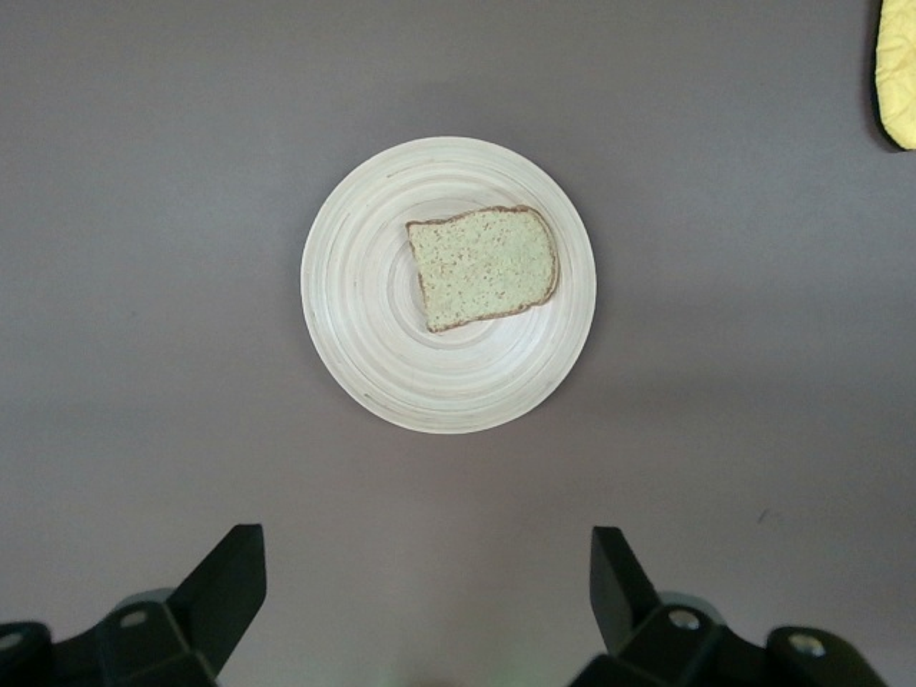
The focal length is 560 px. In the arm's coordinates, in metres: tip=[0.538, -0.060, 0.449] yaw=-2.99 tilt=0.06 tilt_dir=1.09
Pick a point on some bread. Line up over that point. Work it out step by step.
Bread: at (488, 264)
Where the gripper would land: (468, 350)
Gap right in the picture: about 0.023 m
Gap up in the picture: about 0.092 m
Picture right, in the arm's axes = (cos(yaw), sin(yaw)) = (cos(-2.99), sin(-2.99)) = (-0.989, -0.151)
Picture up, in the arm's axes = (-sin(yaw), cos(yaw)) = (0.151, -0.989)
Move = gap right * picture right + gap up * picture up = 0.023 * (-0.989, -0.151) + 0.092 * (0.151, -0.989) = (-0.009, -0.094) m
Target = tip + move = (0.538, -0.060) + (-0.009, -0.094) = (0.529, -0.154) m
Length of the move = sqrt((-0.009)^2 + (-0.094)^2) = 0.094 m
Lined up before the move (within 0.02 m)? 0.094 >= 0.02, so no
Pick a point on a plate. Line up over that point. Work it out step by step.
Plate: at (468, 378)
Where the gripper would land: (468, 350)
Gap right in the picture: about 0.000 m
Gap up in the picture: about -0.029 m
Picture right, in the arm's axes = (cos(yaw), sin(yaw)) = (cos(-2.99), sin(-2.99)) = (-0.989, -0.151)
Picture up, in the arm's axes = (-sin(yaw), cos(yaw)) = (0.151, -0.989)
Move = gap right * picture right + gap up * picture up = 0.000 * (-0.989, -0.151) + (-0.029) * (0.151, -0.989) = (-0.004, 0.029) m
Target = tip + move = (0.538, -0.060) + (-0.004, 0.029) = (0.534, -0.031) m
Length of the move = sqrt((-0.004)^2 + 0.029^2) = 0.029 m
Lined up before the move (within 0.02 m)? 0.029 >= 0.02, so no
